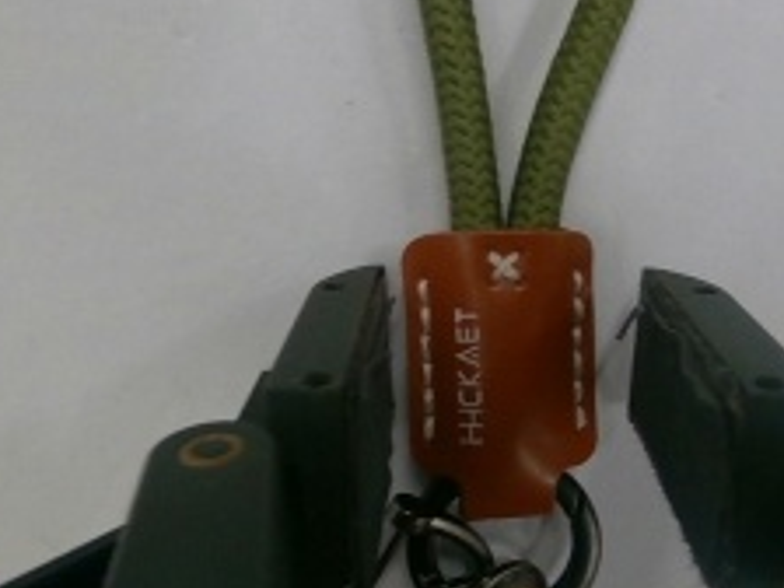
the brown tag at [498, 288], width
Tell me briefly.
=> I'd put it at 0.022 metres.
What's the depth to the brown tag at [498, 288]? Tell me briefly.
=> 0.089 metres.
